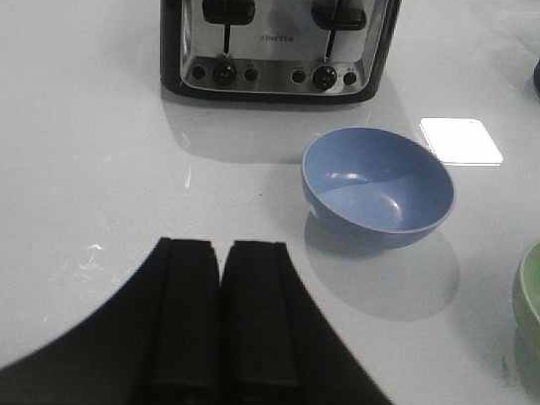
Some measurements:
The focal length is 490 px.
Q: In camera-relative terms, what left/right, up/down and forward/back movement carries the green bowl at (521,300) to the position of the blue bowl at (375,187)? I need it in millimeters. Positive means right and down and forward.
A: [-65, -77, 133]
Q: Is a finger opening of 70 mm too small for the blue bowl at (375,187)?
A: yes
